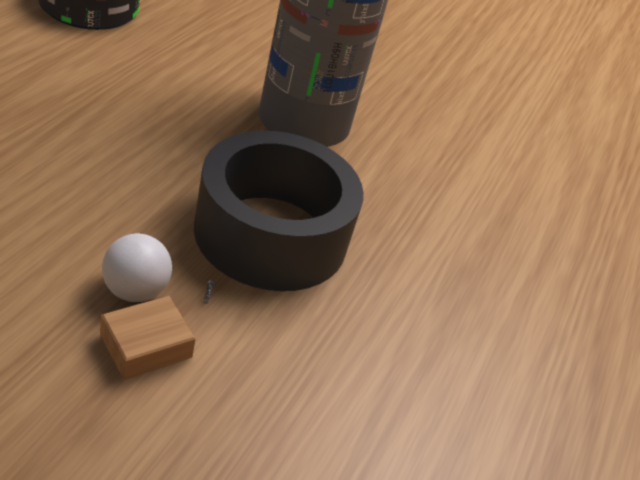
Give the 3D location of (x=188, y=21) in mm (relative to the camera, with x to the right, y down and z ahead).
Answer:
(-118, -196, 740)

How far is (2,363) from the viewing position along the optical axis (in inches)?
17.16

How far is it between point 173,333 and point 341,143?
25.6 cm

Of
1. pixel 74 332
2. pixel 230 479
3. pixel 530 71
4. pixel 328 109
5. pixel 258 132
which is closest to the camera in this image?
pixel 230 479

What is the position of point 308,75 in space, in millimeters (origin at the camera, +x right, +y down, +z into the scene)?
(-8, -119, 597)

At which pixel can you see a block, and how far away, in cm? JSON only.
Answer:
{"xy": [146, 337], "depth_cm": 44.5}

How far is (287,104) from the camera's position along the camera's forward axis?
24.35 inches

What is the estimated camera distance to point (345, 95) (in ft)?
2.02

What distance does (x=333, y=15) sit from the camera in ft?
1.85

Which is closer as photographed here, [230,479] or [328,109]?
[230,479]

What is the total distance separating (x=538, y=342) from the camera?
534 millimetres

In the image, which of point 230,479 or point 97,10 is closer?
point 230,479

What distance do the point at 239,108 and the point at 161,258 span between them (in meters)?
0.22

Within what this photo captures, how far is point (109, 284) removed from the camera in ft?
1.53

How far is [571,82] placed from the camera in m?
0.81

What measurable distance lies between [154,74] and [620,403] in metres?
0.43

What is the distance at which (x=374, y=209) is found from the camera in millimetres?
599

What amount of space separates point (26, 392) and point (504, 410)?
26.8 centimetres
